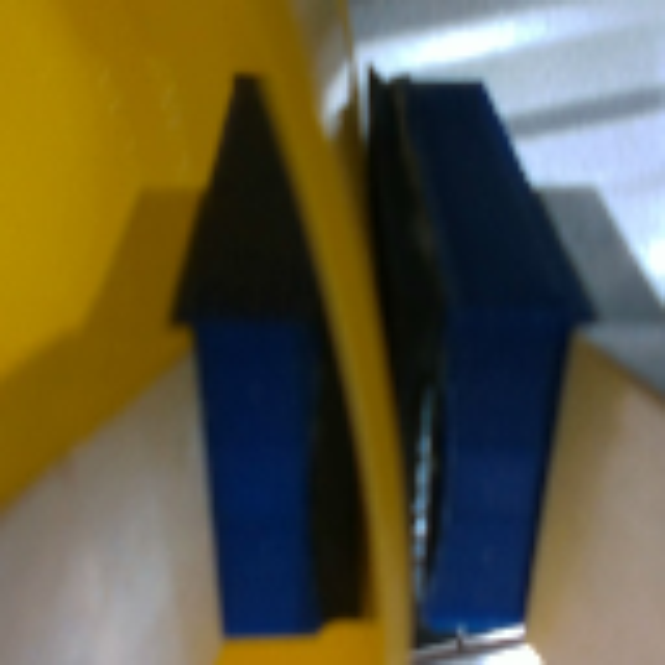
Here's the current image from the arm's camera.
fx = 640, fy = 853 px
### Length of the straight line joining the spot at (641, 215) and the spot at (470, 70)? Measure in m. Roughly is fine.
0.07 m.

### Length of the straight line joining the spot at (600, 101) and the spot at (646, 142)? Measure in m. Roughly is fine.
0.02 m.

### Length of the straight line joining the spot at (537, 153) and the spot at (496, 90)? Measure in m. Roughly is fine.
0.02 m.

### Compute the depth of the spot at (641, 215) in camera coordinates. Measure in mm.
202 mm.

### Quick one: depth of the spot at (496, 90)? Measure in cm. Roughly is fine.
19 cm.

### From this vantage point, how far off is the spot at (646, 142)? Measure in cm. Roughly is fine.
20 cm.

